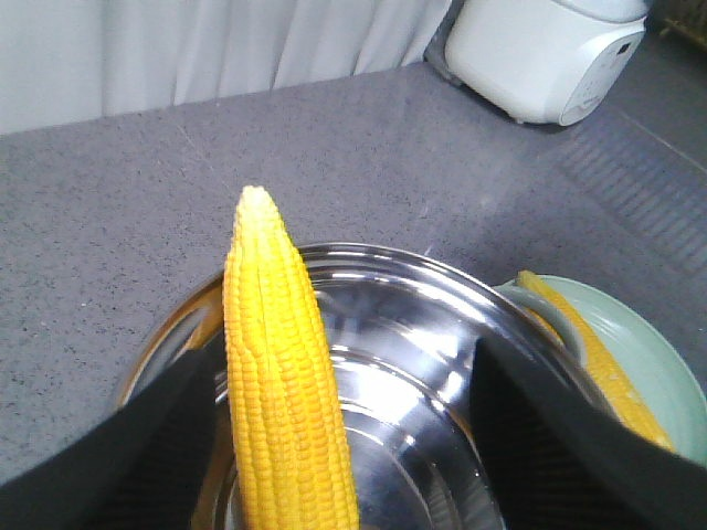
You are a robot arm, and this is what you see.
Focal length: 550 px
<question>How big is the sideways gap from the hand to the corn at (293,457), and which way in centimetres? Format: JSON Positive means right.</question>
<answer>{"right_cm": -1.9}</answer>
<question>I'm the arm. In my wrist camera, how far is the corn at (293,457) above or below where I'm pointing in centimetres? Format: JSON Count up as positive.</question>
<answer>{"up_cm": -9.7}</answer>
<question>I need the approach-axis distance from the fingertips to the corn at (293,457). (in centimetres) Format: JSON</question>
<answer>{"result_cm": 8.1}</answer>
